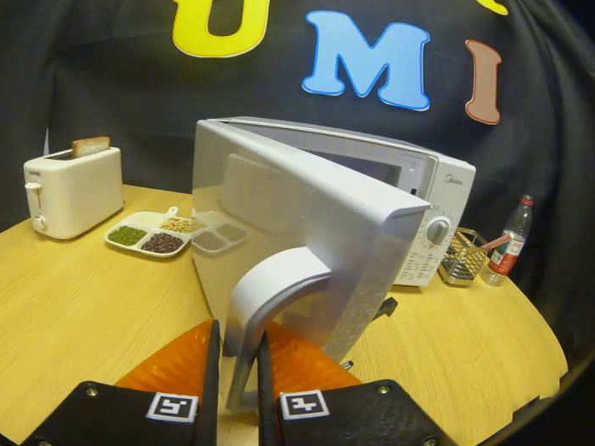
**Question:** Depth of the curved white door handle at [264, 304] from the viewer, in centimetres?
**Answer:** 10.9 centimetres

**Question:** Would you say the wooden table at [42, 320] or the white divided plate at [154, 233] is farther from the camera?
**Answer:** the white divided plate

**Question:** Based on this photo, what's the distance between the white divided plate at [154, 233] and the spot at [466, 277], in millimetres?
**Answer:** 621 millimetres

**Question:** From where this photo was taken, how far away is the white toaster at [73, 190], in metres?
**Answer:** 0.365 metres

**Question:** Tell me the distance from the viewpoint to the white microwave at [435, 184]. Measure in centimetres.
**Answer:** 36.0 centimetres

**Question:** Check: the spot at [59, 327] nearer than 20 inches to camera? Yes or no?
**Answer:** yes

